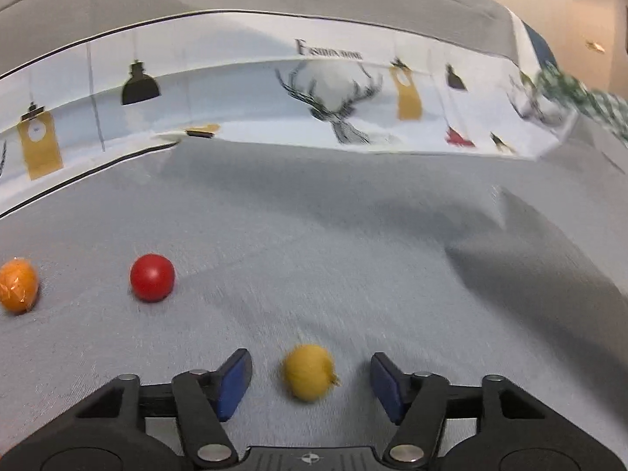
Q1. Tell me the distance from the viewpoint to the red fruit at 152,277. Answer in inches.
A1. 7.3 inches

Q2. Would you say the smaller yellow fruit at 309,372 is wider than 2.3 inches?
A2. nope

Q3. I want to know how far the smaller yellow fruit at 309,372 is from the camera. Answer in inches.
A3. 5.5 inches

